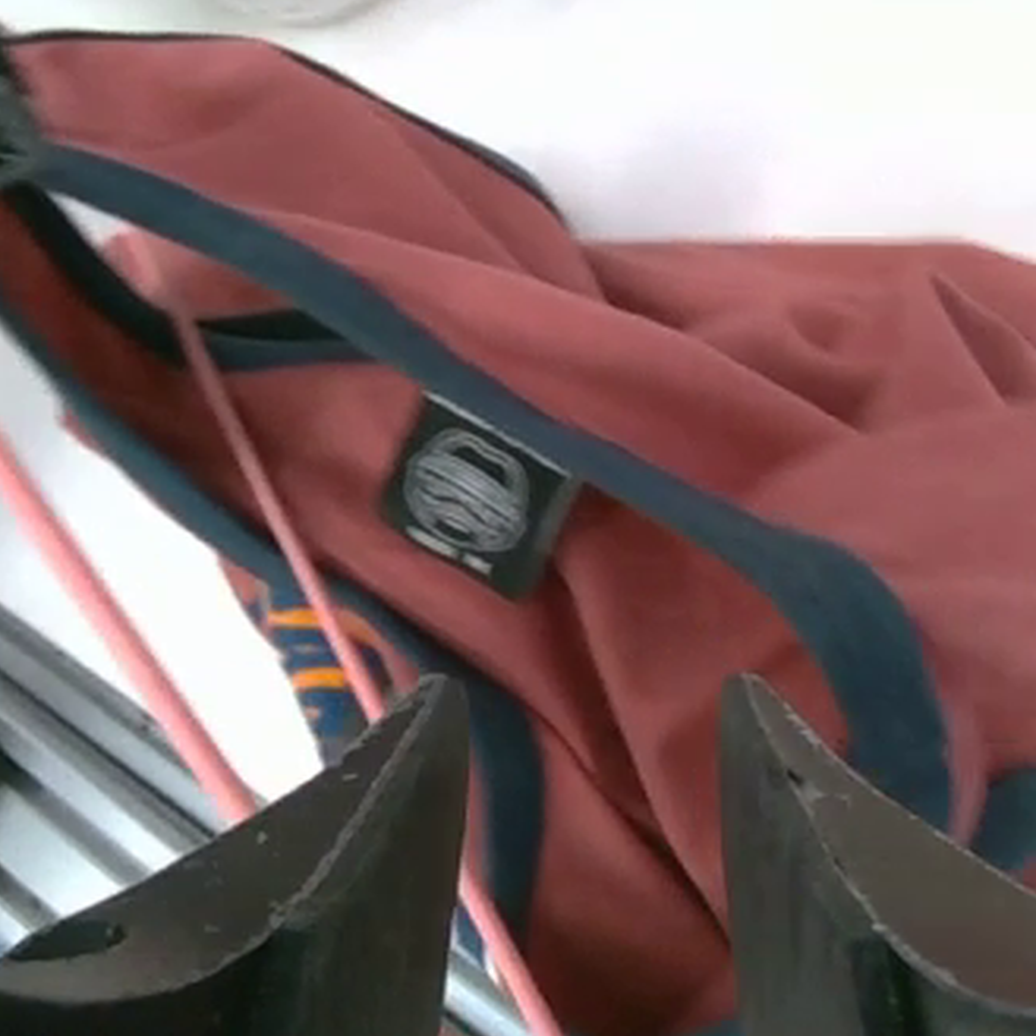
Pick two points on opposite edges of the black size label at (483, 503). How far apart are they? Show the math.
Physical size ≈ 3.8 cm
Edge pixels: (401, 456), (551, 542)
Size in the image = √((551 - 401)² + (542 - 456)²) = 173 px
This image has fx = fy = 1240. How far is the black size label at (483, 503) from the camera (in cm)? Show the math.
Depth = focal length × physical size / size in the image = 1240 × 3.8 / 173 = 27.2 cm
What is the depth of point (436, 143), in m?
0.304
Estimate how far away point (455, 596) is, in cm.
26.7
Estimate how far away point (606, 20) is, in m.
0.380
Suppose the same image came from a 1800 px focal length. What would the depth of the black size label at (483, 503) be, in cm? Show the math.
Depth = focal length × physical size / size in the image = 1800 × 3.8 / 173 = 39.5 cm
